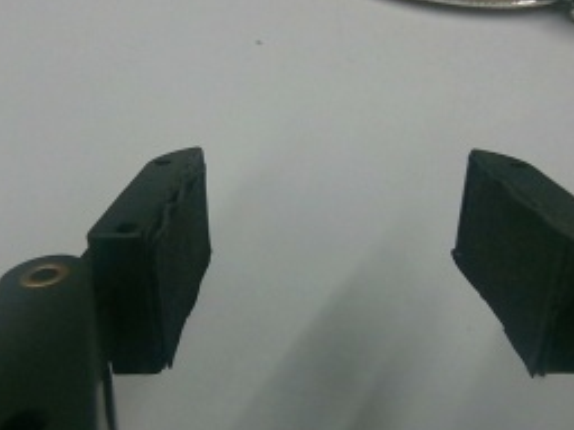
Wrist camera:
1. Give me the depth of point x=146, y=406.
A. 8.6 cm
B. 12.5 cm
B
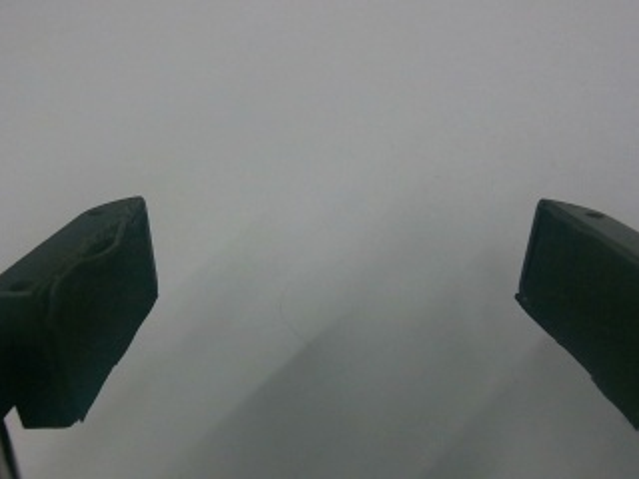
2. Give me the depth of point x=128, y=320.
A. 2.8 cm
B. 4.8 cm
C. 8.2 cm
C
